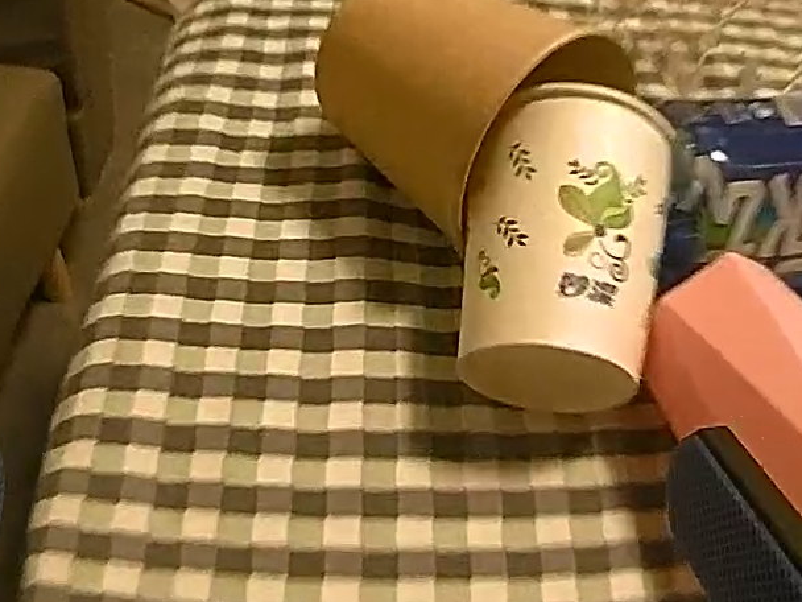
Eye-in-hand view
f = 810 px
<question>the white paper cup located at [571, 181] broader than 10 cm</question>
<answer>no</answer>
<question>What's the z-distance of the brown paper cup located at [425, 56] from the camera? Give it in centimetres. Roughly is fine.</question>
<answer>25 cm or so.</answer>
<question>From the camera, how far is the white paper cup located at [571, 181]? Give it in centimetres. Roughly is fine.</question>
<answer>Roughly 22 cm.</answer>
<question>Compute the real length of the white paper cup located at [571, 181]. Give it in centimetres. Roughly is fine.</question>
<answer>10 cm end to end.</answer>
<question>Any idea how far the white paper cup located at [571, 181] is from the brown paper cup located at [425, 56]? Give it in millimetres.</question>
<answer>Straight line: 63 mm.</answer>
